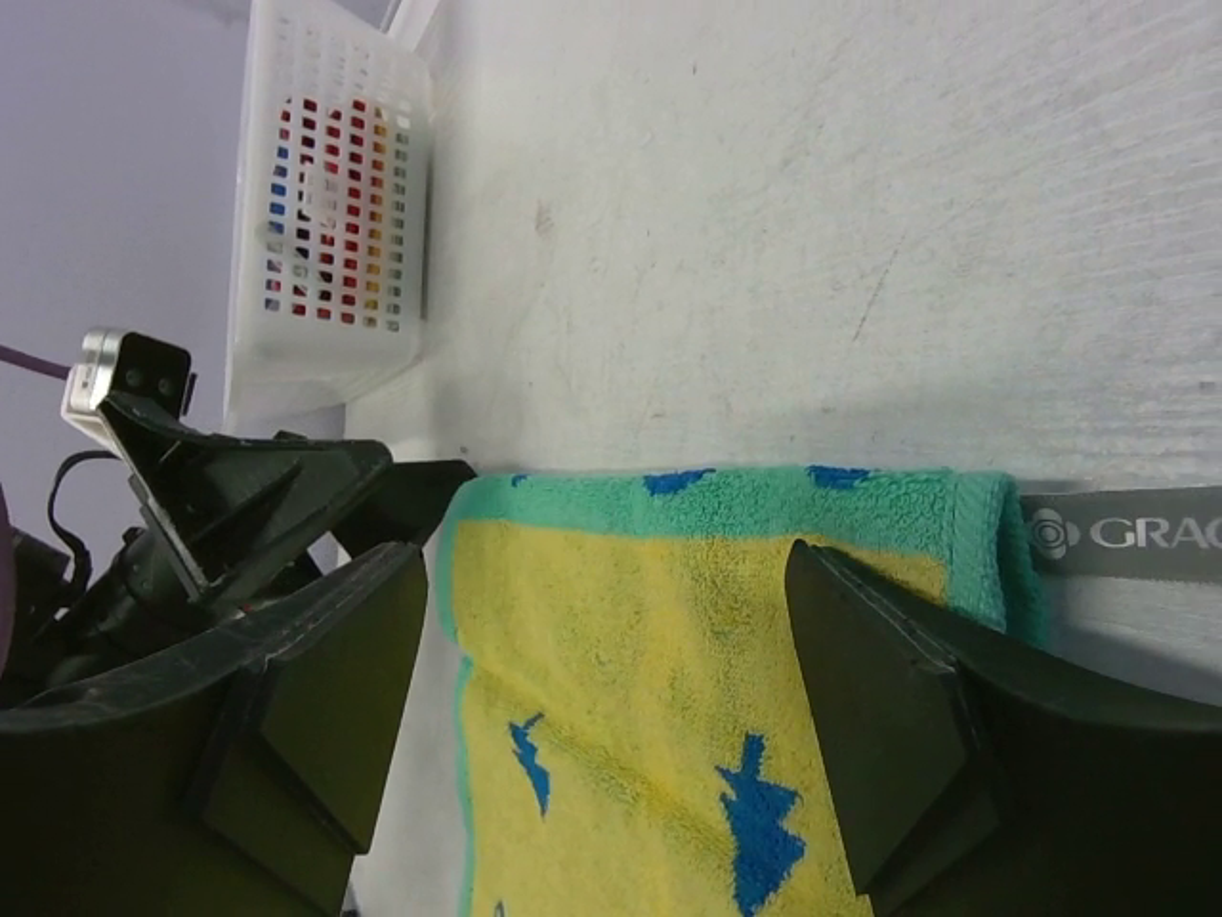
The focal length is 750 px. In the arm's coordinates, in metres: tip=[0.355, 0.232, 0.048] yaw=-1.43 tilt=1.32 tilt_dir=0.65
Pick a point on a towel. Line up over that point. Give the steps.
Towel: pixel (642, 774)
Spot straight below the gripper: (736, 552)
Error right in the image: about -0.047 m
Error up in the image: about -0.059 m
Image right, in the arm's axes = (cos(yaw), sin(yaw)) = (cos(-1.43), sin(-1.43)) = (0.140, -0.990)
Image up, in the arm's axes = (-sin(yaw), cos(yaw)) = (0.990, 0.140)
Move = error right * image right + error up * image up = -0.047 * (0.140, -0.990) + (-0.059) * (0.990, 0.140) = (-0.065, 0.038) m
New position = tip + move = (0.355, 0.232) + (-0.065, 0.038) = (0.290, 0.270) m
Distance to move = sqrt((-0.065)^2 + 0.038^2) = 0.075 m
Already lined up (within 0.02 m)? 0.075 >= 0.02, so no
